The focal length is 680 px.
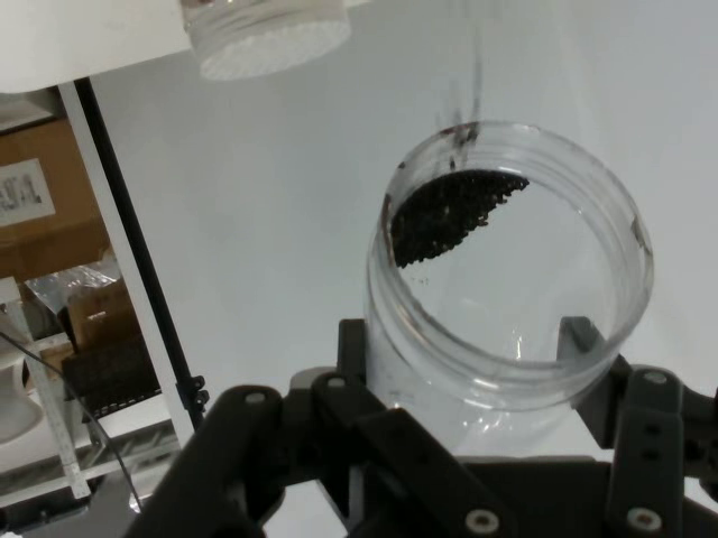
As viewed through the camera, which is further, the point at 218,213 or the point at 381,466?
the point at 218,213

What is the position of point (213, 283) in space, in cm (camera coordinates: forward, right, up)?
(101.7, -21.9, -2.2)

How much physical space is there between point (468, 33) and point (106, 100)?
20.55 inches

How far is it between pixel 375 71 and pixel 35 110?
56.1 cm

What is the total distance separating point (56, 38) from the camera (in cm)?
53.8

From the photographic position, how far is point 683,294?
0.98 meters

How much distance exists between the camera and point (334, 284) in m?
1.02

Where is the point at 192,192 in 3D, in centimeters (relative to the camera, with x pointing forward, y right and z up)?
(99.6, -24.5, 11.2)

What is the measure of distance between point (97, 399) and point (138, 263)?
3.446ft

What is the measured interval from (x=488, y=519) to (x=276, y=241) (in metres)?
0.93

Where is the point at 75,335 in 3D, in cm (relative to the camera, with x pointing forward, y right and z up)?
(173.9, -72.2, -17.2)

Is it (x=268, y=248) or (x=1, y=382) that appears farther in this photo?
(x=1, y=382)

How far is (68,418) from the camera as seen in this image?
3.11 m

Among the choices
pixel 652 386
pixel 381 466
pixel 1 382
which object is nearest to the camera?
pixel 381 466

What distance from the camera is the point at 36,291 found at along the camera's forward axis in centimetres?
125.4

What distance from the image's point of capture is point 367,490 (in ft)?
0.38

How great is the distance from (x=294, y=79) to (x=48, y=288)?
0.64 m

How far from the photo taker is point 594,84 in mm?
950

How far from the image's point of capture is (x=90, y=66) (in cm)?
63.4

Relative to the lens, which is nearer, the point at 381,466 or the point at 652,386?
the point at 381,466

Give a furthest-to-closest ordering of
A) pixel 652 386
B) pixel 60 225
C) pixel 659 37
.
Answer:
pixel 60 225
pixel 659 37
pixel 652 386

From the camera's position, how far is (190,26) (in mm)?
262

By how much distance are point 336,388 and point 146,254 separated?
2.355ft
